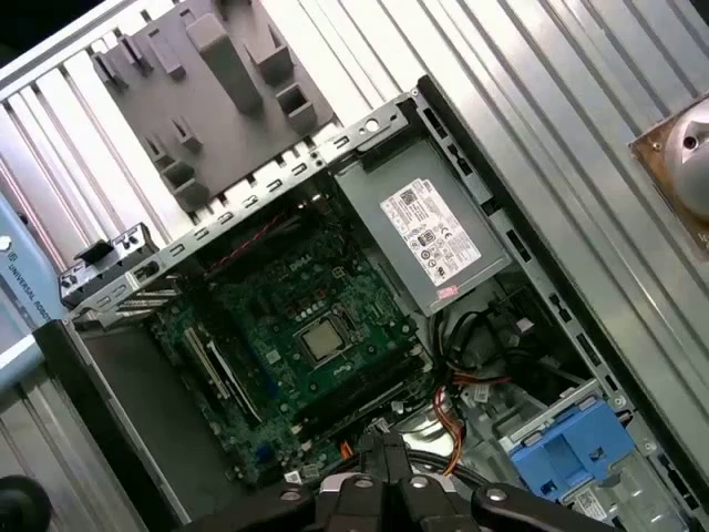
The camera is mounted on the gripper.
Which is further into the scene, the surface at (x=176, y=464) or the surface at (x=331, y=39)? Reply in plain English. The surface at (x=331, y=39) is the farther one.
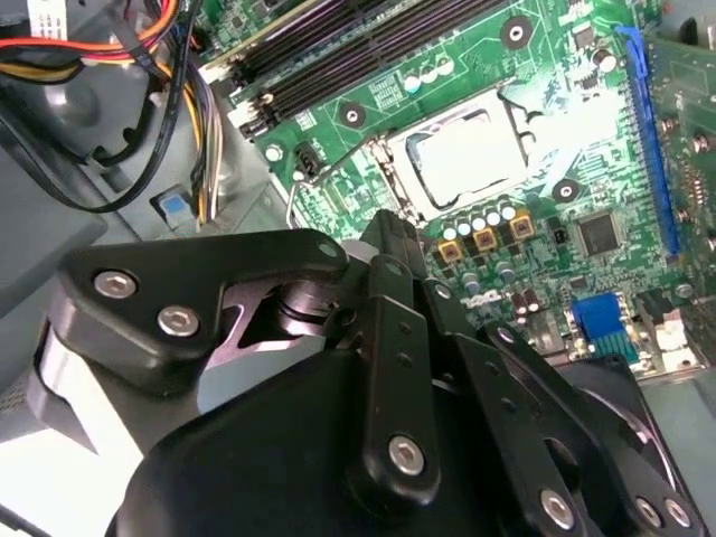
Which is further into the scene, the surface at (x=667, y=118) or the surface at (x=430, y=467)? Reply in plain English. The surface at (x=667, y=118) is the farther one.
